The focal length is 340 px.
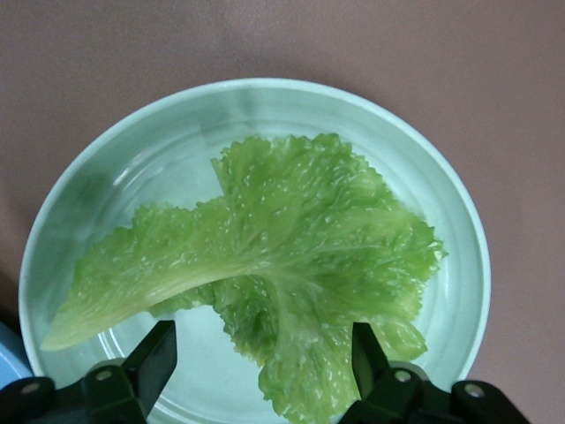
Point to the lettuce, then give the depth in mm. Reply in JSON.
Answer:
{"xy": [291, 247], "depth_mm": 141}

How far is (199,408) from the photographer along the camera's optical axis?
177mm

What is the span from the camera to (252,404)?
0.180m

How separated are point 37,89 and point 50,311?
9.3 centimetres

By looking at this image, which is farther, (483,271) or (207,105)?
(483,271)

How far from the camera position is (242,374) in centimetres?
17.6

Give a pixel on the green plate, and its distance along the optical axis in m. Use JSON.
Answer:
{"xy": [159, 150], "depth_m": 0.136}

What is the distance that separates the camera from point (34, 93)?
0.141m

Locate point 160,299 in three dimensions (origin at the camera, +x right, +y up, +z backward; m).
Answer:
(-0.051, -0.034, -0.139)

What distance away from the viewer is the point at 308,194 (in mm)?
146

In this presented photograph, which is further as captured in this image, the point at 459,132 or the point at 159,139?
the point at 459,132

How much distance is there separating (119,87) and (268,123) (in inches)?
2.60

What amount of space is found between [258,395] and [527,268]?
0.159 meters

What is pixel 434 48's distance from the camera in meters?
0.151

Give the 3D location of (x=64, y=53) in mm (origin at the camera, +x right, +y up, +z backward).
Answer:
(-90, 66, -139)

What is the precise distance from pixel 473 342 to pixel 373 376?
7.0 centimetres

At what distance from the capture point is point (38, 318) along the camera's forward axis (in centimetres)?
13.9

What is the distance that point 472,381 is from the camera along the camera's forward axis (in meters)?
0.105

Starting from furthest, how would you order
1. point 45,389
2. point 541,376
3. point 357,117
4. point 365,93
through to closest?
point 541,376 → point 365,93 → point 357,117 → point 45,389
